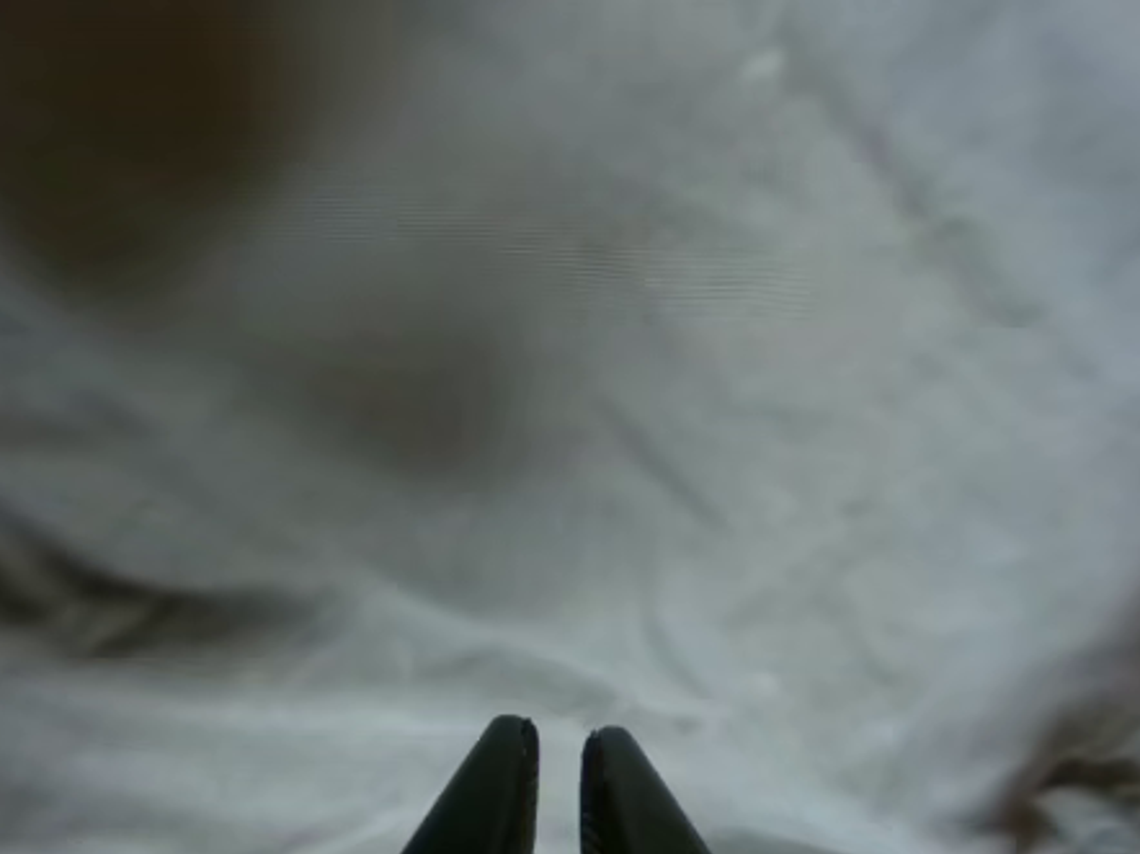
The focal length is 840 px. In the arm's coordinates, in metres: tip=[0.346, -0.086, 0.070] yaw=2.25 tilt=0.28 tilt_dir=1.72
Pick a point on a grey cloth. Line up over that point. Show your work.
Grey cloth: pixel (764, 362)
Where the gripper would land: (460, 412)
Offset right in the picture ≈ 0.062 m
Offset up in the picture ≈ 0.003 m
Picture right, in the arm's axes = (cos(yaw), sin(yaw)) = (cos(2.25), sin(2.25)) = (-0.628, 0.778)
Picture up, in the arm's axes = (-sin(yaw), cos(yaw)) = (-0.778, -0.628)
Move = offset right × picture right + offset up × picture up = 0.062 × (-0.628, 0.778) + 0.003 × (-0.778, -0.628) = (-0.041, 0.046) m
Target = tip + move = (0.346, -0.086) + (-0.041, 0.046) = (0.305, -0.040) m
Distance to move = √((-0.041)² + 0.046²) = 0.062 m
Already lined up (within 0.02 m)? 0.062 ≥ 0.02, so no
